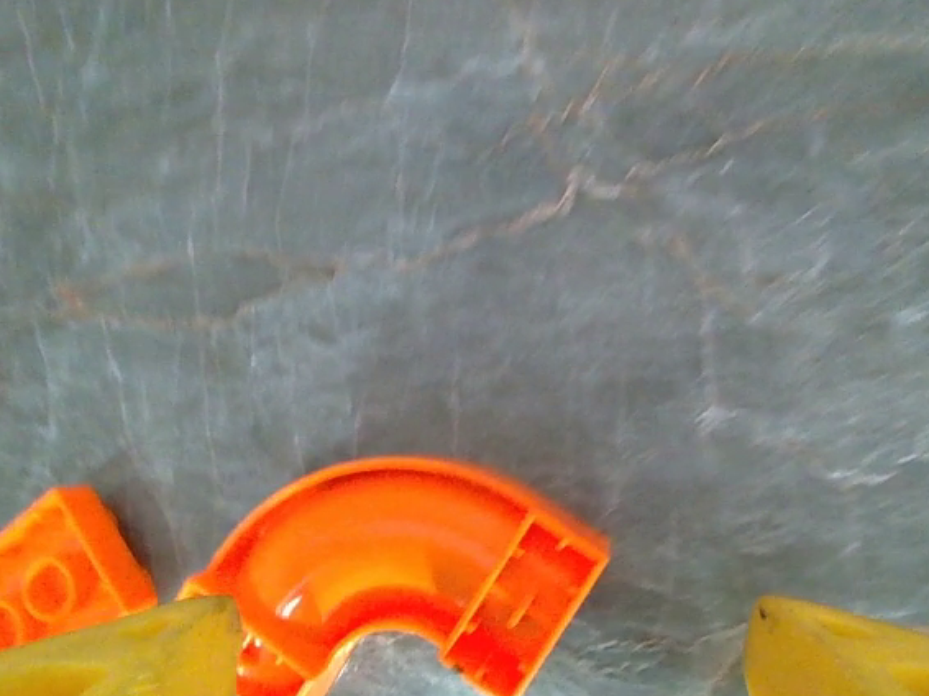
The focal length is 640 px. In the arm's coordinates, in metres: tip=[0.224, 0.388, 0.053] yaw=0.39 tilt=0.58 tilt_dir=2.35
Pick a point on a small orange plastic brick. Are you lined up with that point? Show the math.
Small orange plastic brick: pixel (443, 552)
Where the gripper would land: (520, 597)
Offset right in the image ≈ -0.014 m
Offset up in the image ≈ 0.007 m
Image right, in the arm's axes = (cos(yaw), sin(yaw)) = (cos(0.39), sin(0.39)) = (0.925, 0.380)
Image up, in the arm's axes = (-sin(yaw), cos(yaw)) = (-0.380, 0.925)
Move = offset right * image right + offset up * image up = -0.014 * (0.925, 0.380) + 0.007 * (-0.380, 0.925) = (-0.016, 0.001) m
Goal = tip + move = (0.224, 0.388) + (-0.016, 0.001) = (0.208, 0.389) m
Distance to move = sqrt((-0.016)^2 + 0.001^2) = 0.016 m
Lined up (within 0.02 m)? 0.016 < 0.02, so yes
